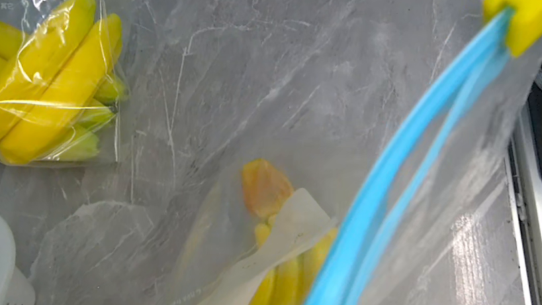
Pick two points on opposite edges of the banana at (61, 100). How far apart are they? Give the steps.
Actual size ≈ 14.5 cm
Edges: (11, 163), (121, 28)
Size in the image = √((121 - 11)² + (163 - 28)²) = 174 px
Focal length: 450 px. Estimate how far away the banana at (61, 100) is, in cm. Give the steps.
Distance from the camera = focal length · actual size / size in the image = 450 · 14.5 / 174 = 37.5 cm
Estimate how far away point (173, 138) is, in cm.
41.6
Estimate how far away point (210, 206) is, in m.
0.391
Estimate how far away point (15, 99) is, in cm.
34.5
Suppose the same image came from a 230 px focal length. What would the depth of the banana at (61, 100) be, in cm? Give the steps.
Distance from the camera = focal length · actual size / size in the image = 230 · 14.5 / 174 = 19.2 cm
